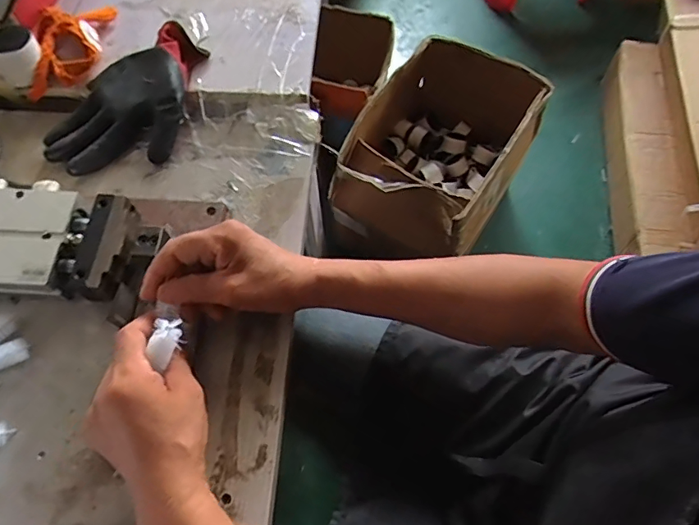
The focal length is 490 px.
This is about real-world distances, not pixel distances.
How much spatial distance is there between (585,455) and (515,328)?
0.12m

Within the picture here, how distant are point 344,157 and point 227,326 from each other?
620 mm

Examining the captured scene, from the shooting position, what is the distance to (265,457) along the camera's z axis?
0.41m

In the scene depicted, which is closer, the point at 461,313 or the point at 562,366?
the point at 461,313

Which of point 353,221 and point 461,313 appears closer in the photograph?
point 461,313

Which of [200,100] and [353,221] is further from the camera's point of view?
[353,221]

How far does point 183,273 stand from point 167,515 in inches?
7.19

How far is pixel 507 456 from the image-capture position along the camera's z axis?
1.647 feet

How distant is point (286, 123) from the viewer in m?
0.56

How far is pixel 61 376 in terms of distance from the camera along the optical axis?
43.2cm

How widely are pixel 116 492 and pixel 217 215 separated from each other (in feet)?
0.87

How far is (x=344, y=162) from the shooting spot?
98.3 cm

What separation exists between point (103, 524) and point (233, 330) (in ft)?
0.59

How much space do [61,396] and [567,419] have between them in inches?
18.91

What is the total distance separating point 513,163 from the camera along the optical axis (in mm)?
1049

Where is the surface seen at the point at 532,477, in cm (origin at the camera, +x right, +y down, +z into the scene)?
(17.9, 21.0, 47.6)

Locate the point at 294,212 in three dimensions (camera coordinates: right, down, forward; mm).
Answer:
(-59, -53, 522)

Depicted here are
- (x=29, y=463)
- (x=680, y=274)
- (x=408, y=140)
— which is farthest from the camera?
(x=408, y=140)

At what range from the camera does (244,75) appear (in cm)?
57.3

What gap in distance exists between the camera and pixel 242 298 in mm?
399

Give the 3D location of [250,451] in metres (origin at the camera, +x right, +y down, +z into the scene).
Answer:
(-0.084, 0.160, 0.412)

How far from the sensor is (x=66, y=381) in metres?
0.43

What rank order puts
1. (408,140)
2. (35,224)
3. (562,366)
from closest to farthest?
1. (35,224)
2. (562,366)
3. (408,140)
